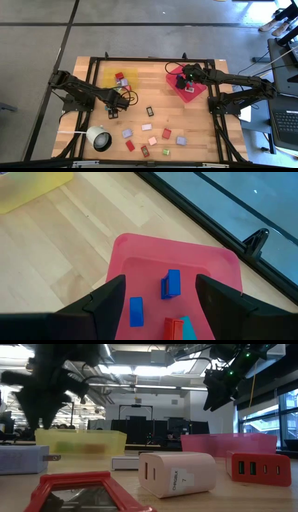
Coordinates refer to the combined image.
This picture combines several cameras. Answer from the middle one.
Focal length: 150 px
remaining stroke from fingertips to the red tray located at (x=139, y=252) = 6.3 in
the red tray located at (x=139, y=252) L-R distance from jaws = left by 1.1 in
